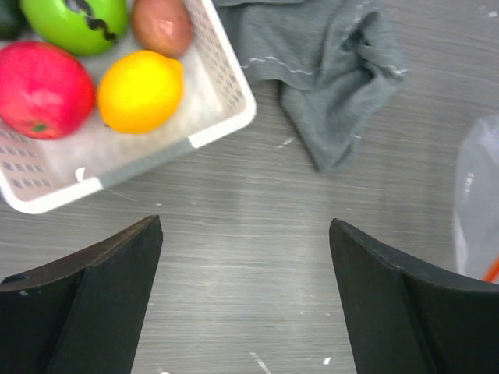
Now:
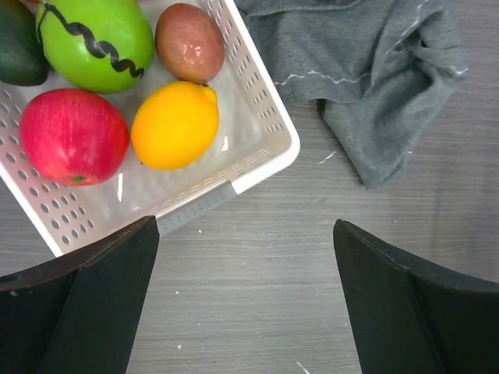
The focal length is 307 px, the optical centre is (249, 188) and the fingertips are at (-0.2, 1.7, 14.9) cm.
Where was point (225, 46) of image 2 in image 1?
[193, 30]
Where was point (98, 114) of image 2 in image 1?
[67, 67]
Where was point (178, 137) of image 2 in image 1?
[142, 98]
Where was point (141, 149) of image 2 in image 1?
[106, 109]
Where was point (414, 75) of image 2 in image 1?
[361, 75]
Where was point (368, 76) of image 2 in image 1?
[320, 68]
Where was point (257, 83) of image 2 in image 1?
[219, 56]
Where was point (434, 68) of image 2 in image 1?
[376, 67]
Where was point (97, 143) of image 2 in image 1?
[63, 92]
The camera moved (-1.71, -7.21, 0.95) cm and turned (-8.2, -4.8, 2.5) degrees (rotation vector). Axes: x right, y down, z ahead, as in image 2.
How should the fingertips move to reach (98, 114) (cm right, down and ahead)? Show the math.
Match in image 1: (67, 67)
Lens distortion: small
With the camera's turn undone = (67, 67) rotated by (8.2, 4.8, -2.5) degrees = (84, 28)
Shift in y = 28 − 114 = -86 px
Pixels from centre = 28 − 188 = -160 px
Depth = (focal length × move down − pixels from centre × move ahead) / shift = (307 × (-7.21) − (-160) × 0.95) / (-86) = (-2213.47 − (-152)) / (-86) = -2061.47 / (-86) = 24.0 cm
Right of the camera = (x − centre x) × depth / focal length = (98 − 249) × 24.0 / 307 = -11.8 cm
Down from the camera = (y − centre y) × depth / focal length = (114 − 188) × 24.0 / 307 = -5.8 cm
From the fingertips = (right, down, depth) − fingertips = (-11.8, -5.8, 24.0) − (-0.2, 1.7, 14.9) = (-11.6, -7.5, 9.1) cm
Between the fingers? no
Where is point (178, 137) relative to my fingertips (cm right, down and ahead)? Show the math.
Match in image 1: (142, 98)
Lens distortion: small
With the camera's turn undone = (142, 98) rotated by (8.2, 4.8, -2.5) degrees = (160, 55)
Shift in y = 55 − 137 = -82 px
Pixels from centre = 55 − 188 = -133 px
Depth = (focal length × move down − pixels from centre × move ahead) / shift = (307 × (-7.21) − (-133) × 0.95) / (-82) = (-2213.47 − (-126.35)) / (-82) = -2087.12 / (-82) = 25.5 cm
Right of the camera = (x − centre x) × depth / focal length = (178 − 249) × 25.5 / 307 = -5.9 cm
Down from the camera = (y − centre y) × depth / focal length = (137 − 188) × 25.5 / 307 = -4.2 cm
From the fingertips = (right, down, depth) − fingertips = (-5.9, -4.2, 25.5) − (-0.2, 1.7, 14.9) = (-5.7, -5.9, 10.6) cm
Between the fingers? no
